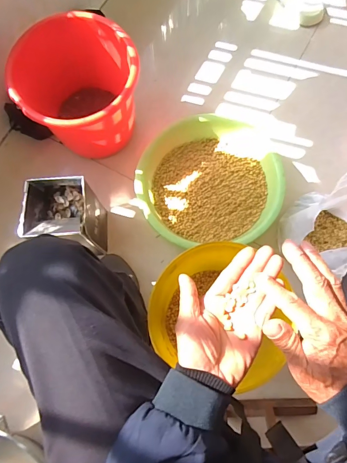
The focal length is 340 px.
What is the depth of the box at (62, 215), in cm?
79.4
